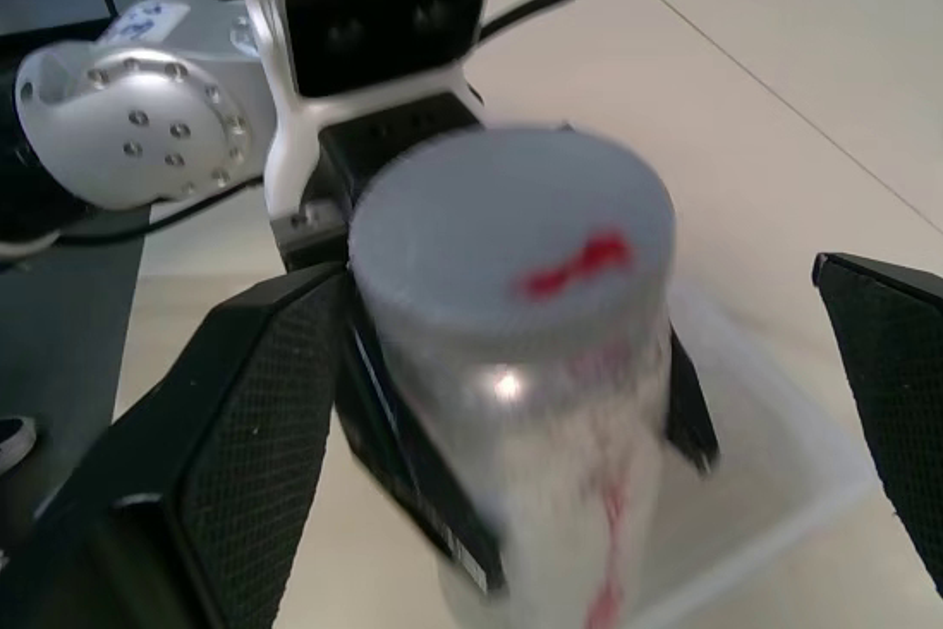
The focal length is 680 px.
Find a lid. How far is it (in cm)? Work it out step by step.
Position in the image: (519, 241)
Opposite edges: (351, 244), (672, 244)
Span in the image = 672 − 351 = 321 px
True span ≈ 4.9 cm
Distance from the camera = focal length × true span ÷ span in the image = 680 × 4.9 ÷ 321 = 10.4 cm
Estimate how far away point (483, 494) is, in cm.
11.1
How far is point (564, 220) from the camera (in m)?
0.104
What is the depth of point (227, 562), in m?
0.061
